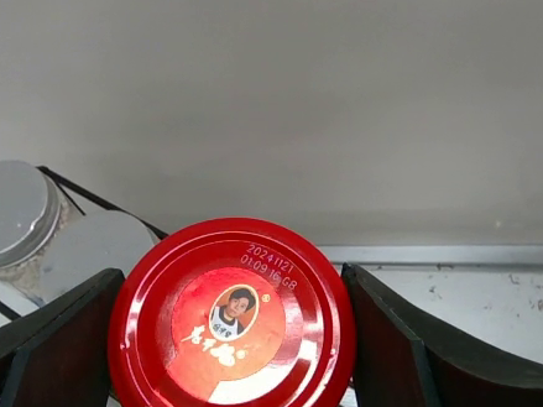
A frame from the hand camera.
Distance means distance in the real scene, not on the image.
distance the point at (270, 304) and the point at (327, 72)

approximately 9.7 inches

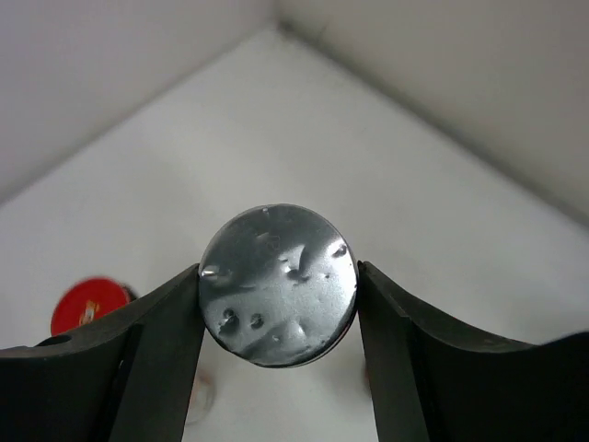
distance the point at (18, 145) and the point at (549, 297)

approximately 27.4 inches

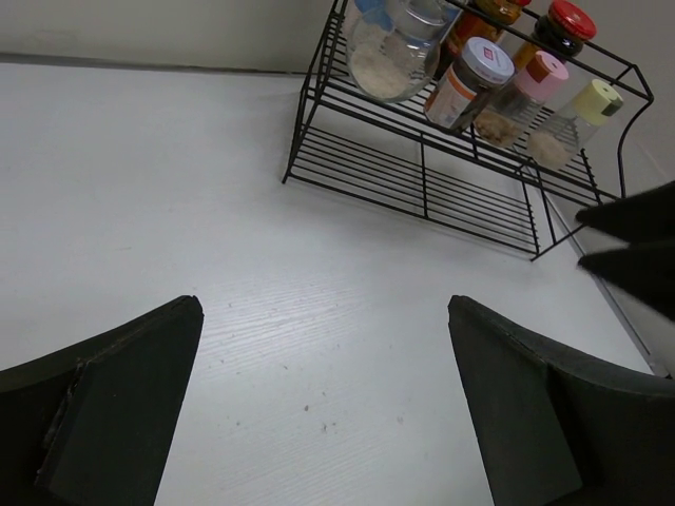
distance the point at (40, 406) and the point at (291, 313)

approximately 15.6 inches

